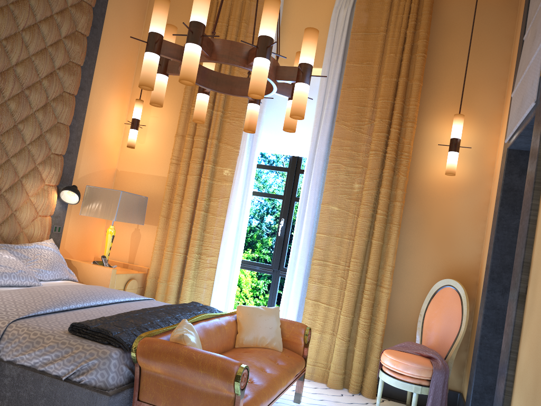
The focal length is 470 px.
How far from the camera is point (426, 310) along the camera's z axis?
410cm

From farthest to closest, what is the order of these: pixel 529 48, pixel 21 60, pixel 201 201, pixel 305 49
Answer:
pixel 201 201, pixel 21 60, pixel 529 48, pixel 305 49

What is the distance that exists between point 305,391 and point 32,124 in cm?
325

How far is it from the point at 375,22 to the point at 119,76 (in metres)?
2.77

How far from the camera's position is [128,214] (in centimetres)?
464

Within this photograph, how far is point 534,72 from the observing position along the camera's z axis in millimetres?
2709

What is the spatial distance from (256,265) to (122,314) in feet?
7.30

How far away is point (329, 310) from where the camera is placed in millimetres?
4327

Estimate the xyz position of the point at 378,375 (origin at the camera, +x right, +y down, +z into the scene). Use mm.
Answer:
(903, 1356, 3917)

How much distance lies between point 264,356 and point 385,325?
150 cm

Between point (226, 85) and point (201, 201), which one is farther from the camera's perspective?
point (201, 201)

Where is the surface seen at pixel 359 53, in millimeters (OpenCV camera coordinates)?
(850, -1524, 4473)

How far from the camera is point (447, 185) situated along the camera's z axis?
4.26m

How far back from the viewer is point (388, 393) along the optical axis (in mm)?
4206

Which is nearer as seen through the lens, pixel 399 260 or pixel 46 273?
pixel 46 273

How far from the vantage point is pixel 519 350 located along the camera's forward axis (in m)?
2.28

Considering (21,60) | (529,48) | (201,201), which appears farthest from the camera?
(201,201)

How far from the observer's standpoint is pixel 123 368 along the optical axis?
2421 millimetres

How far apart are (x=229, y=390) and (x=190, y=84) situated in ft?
5.14

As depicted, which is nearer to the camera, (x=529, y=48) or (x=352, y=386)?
(x=529, y=48)

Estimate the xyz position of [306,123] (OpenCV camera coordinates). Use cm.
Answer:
(38, -94, 495)

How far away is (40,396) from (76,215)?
273 cm

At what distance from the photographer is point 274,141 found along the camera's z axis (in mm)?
5037
